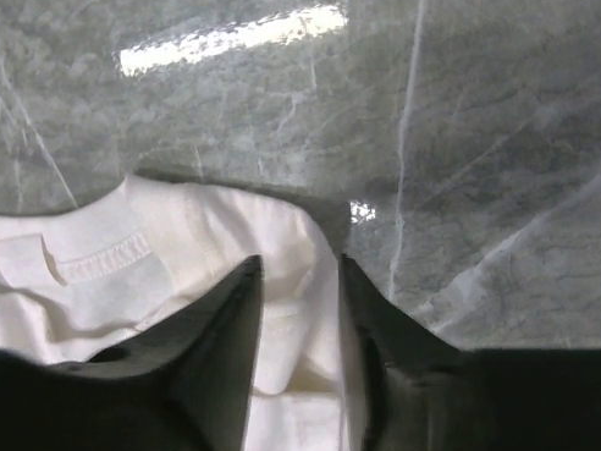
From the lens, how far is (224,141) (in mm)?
175

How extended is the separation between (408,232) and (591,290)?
0.214 ft

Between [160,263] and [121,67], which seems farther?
[160,263]

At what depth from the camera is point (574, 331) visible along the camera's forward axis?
170 millimetres

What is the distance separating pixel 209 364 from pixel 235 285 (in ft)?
0.14

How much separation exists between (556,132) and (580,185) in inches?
0.76

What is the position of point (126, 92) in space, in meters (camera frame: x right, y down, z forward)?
(-0.064, -0.049, 0.177)

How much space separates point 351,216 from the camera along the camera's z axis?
174 mm

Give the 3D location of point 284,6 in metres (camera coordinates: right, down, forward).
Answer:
(-0.005, -0.069, 0.148)

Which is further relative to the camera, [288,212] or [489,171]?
[288,212]

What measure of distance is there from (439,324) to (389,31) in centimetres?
10.9

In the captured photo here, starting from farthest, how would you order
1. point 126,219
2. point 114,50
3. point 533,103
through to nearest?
point 126,219
point 114,50
point 533,103

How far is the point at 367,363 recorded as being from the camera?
71 millimetres

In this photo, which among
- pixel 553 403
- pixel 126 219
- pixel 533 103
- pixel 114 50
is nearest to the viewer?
pixel 553 403

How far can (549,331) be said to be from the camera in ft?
0.57

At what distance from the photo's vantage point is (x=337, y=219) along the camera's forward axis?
176 mm

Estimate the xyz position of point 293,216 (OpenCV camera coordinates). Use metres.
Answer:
(-0.002, -0.003, 0.176)

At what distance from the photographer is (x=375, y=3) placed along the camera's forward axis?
0.14 m

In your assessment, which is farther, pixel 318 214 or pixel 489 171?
pixel 318 214

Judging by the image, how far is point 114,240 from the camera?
0.670ft

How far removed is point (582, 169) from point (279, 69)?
102 mm

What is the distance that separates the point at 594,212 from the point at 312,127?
3.78 inches

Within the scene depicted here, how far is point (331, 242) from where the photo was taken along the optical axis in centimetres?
18.1
